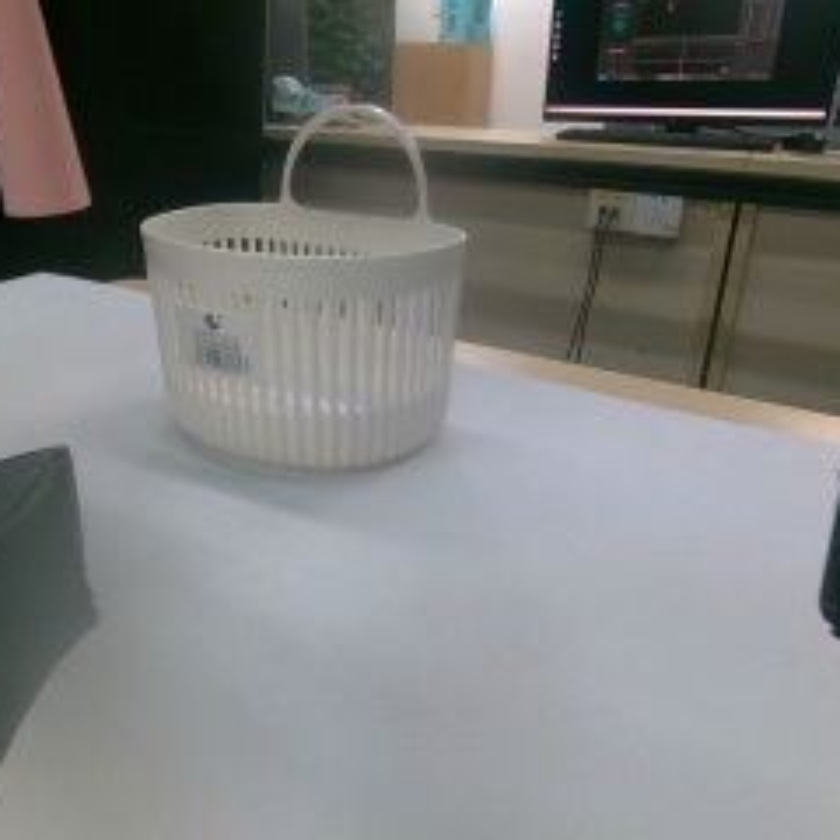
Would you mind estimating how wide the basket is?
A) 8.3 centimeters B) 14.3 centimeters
B

